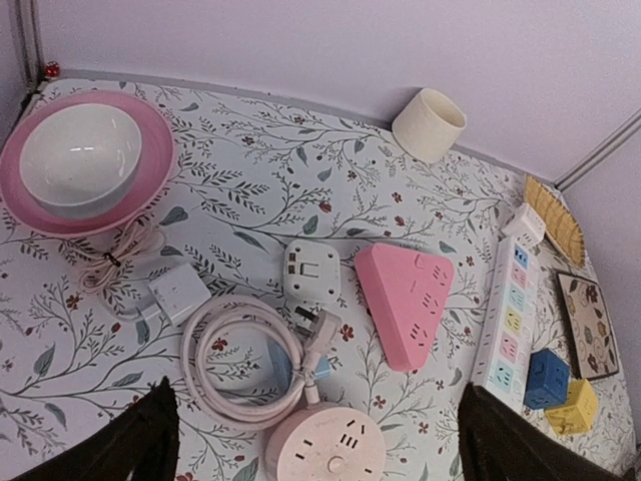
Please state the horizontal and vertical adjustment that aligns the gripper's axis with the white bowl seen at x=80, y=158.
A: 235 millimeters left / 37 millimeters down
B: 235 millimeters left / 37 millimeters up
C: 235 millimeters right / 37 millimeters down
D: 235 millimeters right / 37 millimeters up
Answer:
B: 235 millimeters left / 37 millimeters up
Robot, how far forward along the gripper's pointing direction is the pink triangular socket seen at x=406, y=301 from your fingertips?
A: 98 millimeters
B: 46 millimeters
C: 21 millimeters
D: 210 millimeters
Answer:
D: 210 millimeters
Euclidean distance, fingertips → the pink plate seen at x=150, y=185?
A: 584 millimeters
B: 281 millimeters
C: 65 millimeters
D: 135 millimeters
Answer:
B: 281 millimeters
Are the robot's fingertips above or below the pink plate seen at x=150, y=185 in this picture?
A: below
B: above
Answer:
A: below
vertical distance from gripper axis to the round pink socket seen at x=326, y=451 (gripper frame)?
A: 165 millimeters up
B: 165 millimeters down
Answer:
B: 165 millimeters down
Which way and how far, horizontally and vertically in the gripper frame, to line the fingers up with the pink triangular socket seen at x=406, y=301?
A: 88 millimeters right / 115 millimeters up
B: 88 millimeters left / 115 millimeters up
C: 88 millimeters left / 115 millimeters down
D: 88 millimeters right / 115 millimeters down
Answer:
D: 88 millimeters right / 115 millimeters down
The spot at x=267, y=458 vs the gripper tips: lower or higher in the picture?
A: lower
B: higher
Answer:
A: lower
